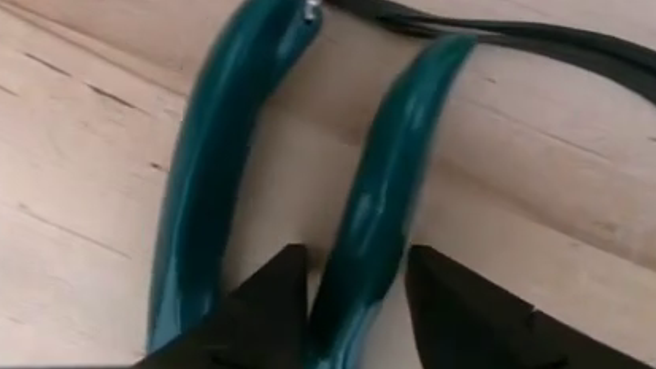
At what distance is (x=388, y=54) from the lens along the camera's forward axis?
10.1 centimetres

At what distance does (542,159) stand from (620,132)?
0.051ft

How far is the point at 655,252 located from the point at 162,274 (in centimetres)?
10.0

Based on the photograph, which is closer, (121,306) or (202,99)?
(202,99)

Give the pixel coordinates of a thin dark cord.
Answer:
(628, 58)

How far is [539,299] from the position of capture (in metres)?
0.110

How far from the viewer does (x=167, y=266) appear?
0.333 feet

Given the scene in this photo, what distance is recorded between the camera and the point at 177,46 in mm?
103

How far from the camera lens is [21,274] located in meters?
0.116

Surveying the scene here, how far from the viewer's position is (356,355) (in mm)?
108

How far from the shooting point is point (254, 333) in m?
0.068

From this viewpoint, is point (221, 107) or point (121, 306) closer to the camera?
point (221, 107)

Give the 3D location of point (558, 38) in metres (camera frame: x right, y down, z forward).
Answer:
(0.043, -0.027, 0.098)

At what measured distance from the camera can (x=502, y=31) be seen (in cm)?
9.8

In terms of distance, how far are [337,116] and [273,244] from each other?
0.030 m

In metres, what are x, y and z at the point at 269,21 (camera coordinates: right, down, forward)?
(-0.011, -0.030, 0.095)

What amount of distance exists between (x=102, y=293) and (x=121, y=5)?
63mm
